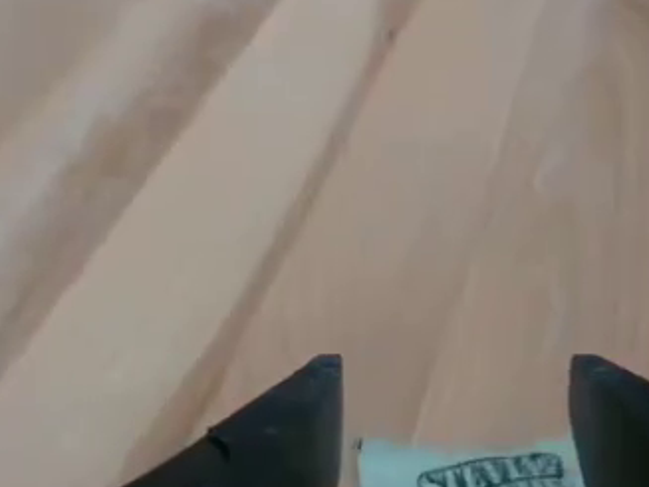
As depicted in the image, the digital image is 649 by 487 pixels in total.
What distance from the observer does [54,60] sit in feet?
0.72

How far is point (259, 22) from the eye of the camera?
0.763ft

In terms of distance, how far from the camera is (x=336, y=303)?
0.538 ft

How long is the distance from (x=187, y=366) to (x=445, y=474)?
64 millimetres

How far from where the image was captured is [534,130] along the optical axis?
20.1 centimetres

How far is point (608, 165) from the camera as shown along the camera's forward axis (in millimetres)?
192

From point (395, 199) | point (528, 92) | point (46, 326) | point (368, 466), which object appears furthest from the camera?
point (528, 92)

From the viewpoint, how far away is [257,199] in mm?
185

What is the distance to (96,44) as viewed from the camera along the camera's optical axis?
225 mm

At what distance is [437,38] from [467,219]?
82 millimetres

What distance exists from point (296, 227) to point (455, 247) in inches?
1.72

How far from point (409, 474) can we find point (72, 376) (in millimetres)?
80

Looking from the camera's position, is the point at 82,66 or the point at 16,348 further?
the point at 82,66

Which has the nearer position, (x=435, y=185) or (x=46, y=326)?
(x=46, y=326)

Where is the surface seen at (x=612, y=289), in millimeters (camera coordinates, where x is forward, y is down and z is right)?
(165, 12, 77)

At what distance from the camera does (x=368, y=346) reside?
0.16 meters

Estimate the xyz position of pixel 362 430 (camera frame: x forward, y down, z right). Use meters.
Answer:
(0.144, 0.042, 0.009)

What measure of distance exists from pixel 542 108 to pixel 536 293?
73 mm

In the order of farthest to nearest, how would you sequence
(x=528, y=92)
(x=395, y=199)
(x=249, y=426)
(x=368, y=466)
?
(x=528, y=92)
(x=395, y=199)
(x=368, y=466)
(x=249, y=426)

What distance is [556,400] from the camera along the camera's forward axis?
147 mm

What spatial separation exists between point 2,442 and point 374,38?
0.17 meters

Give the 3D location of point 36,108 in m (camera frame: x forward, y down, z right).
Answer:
(0.207, -0.041, -0.086)

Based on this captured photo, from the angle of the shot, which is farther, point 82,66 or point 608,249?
point 82,66
